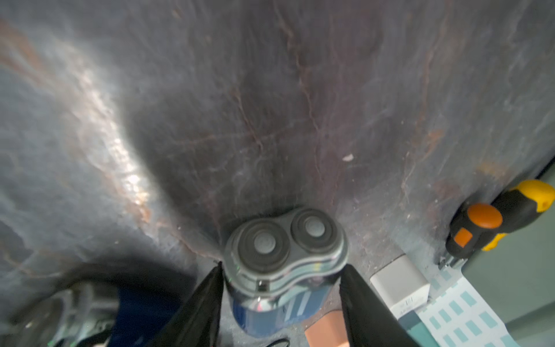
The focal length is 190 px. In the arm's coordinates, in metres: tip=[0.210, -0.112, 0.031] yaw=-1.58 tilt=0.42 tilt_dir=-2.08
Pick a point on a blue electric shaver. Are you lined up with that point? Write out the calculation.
Blue electric shaver: at (285, 241)
Going straight down, the gripper lands at: (280, 278)
Error right in the image: about 0.002 m
Error up in the image: about 0.028 m
Image right, in the arm's axes = (cos(yaw), sin(yaw)) = (cos(-1.58), sin(-1.58)) = (-0.009, -1.000)
Image up, in the arm's axes = (-sin(yaw), cos(yaw)) = (1.000, -0.009)
Move = error right * image right + error up * image up = 0.002 * (-0.009, -1.000) + 0.028 * (1.000, -0.009) = (0.028, -0.002) m
New position = tip + move = (0.210, -0.112) + (0.028, -0.002) = (0.238, -0.114) m
Length of the move = sqrt(0.028^2 + (-0.002)^2) = 0.028 m
Lined up (within 0.02 m)? 0.028 >= 0.02, so no
